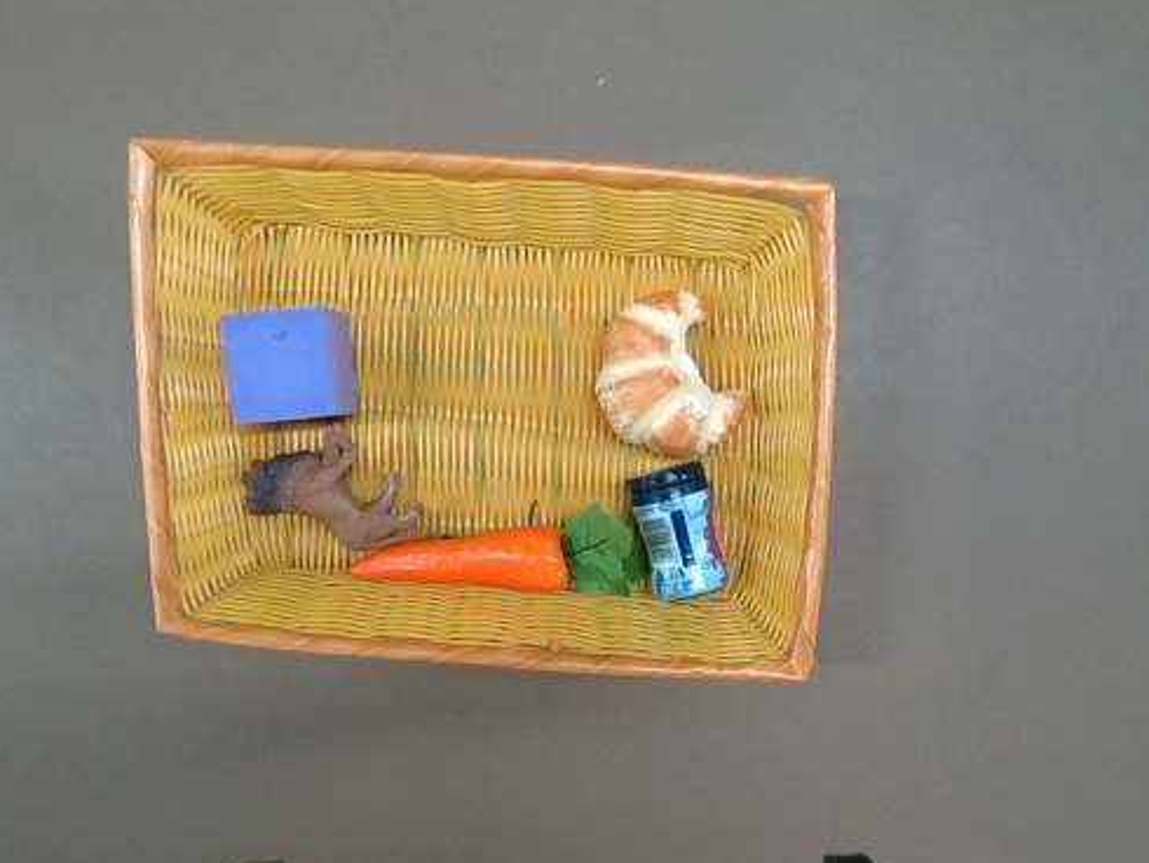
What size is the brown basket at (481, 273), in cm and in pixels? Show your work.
Physical span ≈ 40.0 cm
Endpoints: (139, 394), (832, 429)
Span in the image = sqrt((832 - 139)^2 + (429 - 394)^2) = 694 px
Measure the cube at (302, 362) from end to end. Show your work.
Physical span ≈ 7.2 cm
Endpoints: (225, 370), (353, 358)
Span in the image = sqrt((353 - 225)^2 + (370 - 358)^2) = 129 px
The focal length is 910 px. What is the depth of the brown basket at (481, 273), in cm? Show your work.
Depth = focal length * physical span / span in the image = 910 * 40.0 / 694 = 52.4 cm
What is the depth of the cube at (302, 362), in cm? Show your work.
Depth = focal length * physical span / span in the image = 910 * 7.2 / 129 = 50.8 cm
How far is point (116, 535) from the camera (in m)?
0.60
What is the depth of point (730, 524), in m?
0.59
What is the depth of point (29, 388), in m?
0.58
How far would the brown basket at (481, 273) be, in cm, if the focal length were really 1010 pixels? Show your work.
Depth = focal length * physical span / span in the image = 1010 * 40.0 / 694 = 58.2 cm
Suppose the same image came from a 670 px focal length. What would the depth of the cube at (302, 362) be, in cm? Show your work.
Depth = focal length * physical span / span in the image = 670 * 7.2 / 129 = 37.4 cm
